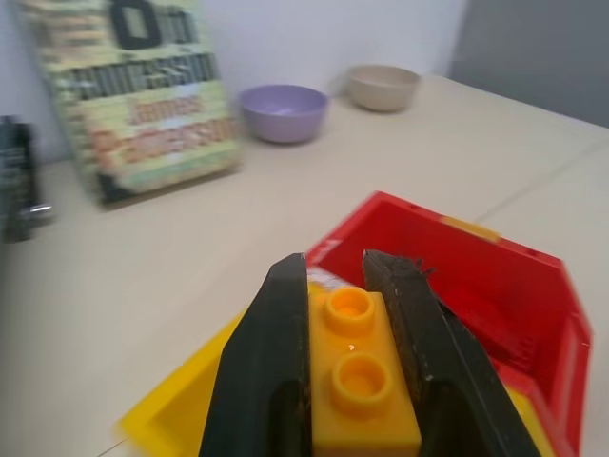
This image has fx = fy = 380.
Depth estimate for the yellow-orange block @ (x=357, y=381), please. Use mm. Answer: roughly 63 millimetres
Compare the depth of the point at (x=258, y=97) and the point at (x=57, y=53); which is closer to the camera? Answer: the point at (x=57, y=53)
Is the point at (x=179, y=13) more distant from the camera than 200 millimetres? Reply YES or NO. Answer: YES
